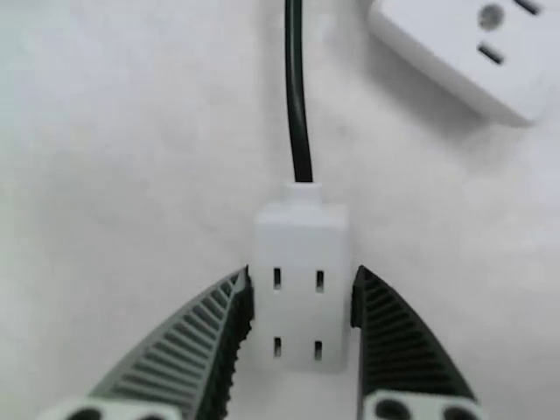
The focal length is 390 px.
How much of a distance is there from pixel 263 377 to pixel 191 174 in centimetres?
8.2

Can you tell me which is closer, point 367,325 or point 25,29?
point 367,325

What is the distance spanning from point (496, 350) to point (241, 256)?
0.315ft

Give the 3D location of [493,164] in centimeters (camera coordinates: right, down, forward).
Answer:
(6.6, -1.4, 12.3)

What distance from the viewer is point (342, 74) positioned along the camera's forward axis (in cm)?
12.0

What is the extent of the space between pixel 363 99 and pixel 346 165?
0.83 inches

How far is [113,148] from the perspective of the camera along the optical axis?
0.437 feet

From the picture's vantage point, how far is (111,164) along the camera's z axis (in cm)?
13.5

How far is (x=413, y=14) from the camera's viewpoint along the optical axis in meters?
0.10

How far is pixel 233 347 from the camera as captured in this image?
0.327 ft

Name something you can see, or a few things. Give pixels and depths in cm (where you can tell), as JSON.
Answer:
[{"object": "white outlet socket", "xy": [302, 235], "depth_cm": 10.8}, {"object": "black cord", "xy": [298, 97]}]

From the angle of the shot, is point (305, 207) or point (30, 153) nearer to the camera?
point (305, 207)

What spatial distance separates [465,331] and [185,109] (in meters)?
0.12

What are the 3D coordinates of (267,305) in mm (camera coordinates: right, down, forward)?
(-4, 28, 115)

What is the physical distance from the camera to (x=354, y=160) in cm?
12.7

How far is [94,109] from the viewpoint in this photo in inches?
5.13

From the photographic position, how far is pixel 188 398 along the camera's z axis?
7.9cm

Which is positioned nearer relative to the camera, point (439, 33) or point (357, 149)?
point (439, 33)
